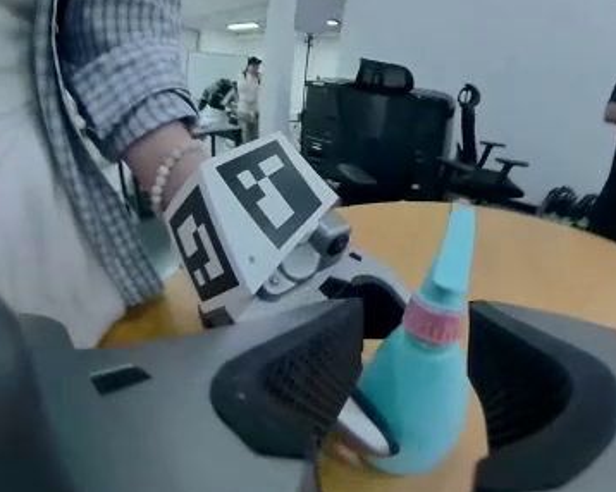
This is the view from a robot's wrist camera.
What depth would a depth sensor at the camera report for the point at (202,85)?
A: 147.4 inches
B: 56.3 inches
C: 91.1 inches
A
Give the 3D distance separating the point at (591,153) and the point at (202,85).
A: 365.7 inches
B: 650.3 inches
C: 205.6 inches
C
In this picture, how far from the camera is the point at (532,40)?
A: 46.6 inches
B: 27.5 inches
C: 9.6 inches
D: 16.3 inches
A
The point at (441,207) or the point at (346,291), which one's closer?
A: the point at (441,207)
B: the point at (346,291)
B
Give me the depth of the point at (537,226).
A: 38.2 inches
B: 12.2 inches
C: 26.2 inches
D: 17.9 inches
D
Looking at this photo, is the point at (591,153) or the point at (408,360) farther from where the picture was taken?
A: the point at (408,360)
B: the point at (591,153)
B
